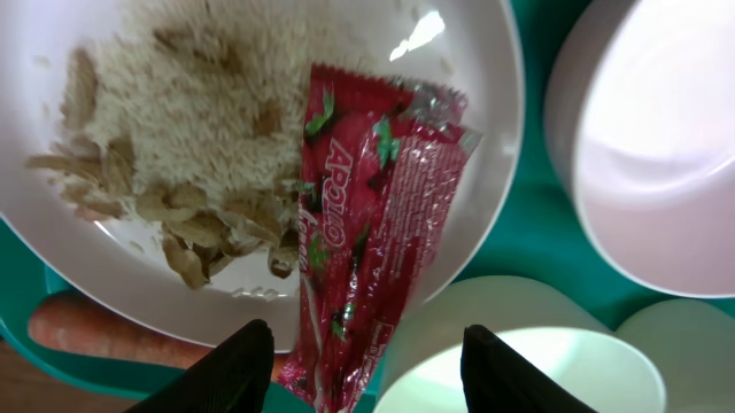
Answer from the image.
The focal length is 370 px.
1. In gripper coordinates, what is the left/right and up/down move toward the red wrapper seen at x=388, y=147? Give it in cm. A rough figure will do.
Move 1 cm right and 4 cm up.
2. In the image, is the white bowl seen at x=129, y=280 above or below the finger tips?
The white bowl seen at x=129, y=280 appears above the finger tips in the image.
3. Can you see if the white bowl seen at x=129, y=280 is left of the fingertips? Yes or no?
Yes
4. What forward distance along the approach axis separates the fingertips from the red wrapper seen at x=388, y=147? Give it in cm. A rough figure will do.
About 3 cm, forward only.
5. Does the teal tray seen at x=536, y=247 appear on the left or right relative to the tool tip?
That's right.
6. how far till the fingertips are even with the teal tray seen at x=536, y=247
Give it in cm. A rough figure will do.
7 cm.
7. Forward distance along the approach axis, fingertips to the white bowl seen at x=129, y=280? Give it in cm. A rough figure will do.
I'd say 6 cm.
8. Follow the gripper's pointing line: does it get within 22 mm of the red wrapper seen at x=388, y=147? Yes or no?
No
